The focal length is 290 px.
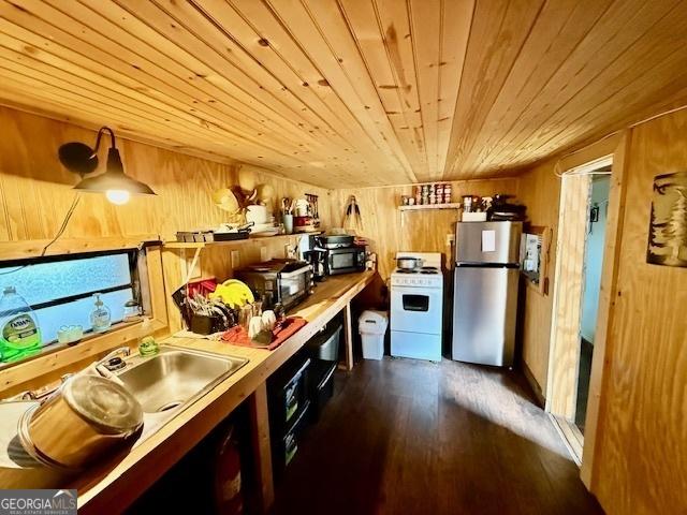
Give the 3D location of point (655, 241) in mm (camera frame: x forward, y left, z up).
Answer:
(1174, -1284, 64)

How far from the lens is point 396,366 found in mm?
3086

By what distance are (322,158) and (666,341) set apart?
202 cm

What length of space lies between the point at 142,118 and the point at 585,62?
164 centimetres

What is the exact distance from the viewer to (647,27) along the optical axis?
67cm

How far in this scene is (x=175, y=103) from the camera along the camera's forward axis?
110cm

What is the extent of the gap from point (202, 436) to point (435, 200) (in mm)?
3210

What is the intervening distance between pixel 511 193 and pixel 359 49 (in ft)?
10.3

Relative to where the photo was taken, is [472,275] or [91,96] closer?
[91,96]

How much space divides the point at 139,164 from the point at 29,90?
23.4 inches

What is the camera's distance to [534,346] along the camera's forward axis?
2580mm

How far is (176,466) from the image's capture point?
145cm

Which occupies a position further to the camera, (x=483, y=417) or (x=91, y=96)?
(x=483, y=417)

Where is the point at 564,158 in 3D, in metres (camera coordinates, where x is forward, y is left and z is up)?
(2.03, -1.57, 0.71)

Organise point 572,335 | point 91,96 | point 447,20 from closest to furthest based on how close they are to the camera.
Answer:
1. point 447,20
2. point 91,96
3. point 572,335

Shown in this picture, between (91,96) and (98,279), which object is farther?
(98,279)

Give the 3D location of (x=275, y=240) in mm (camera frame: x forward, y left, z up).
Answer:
(2775, 664, 162)

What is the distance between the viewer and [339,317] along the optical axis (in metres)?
2.94

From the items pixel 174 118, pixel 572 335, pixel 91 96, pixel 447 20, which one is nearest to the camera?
pixel 447 20

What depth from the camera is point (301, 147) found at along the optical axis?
177 cm

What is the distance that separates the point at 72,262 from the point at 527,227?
3.47m

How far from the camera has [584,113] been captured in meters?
1.24

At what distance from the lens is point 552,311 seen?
215 cm
